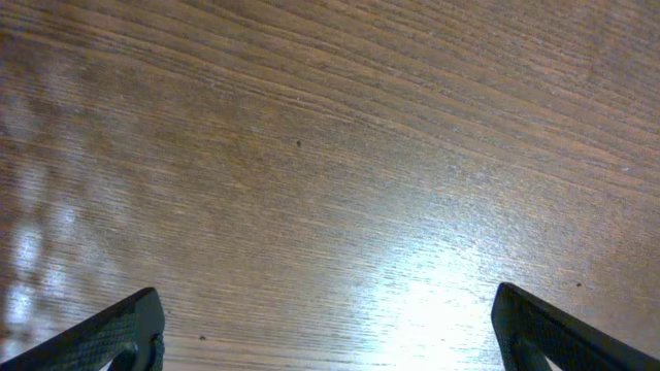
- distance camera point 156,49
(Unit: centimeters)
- The camera is 14.2cm from point 156,49.
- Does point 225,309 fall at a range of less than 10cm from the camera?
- no
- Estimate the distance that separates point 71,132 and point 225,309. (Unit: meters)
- approx 0.118m
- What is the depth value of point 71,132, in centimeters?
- Estimated at 14.9cm.
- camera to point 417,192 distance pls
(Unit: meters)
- Around 0.179m.
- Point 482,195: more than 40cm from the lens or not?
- no
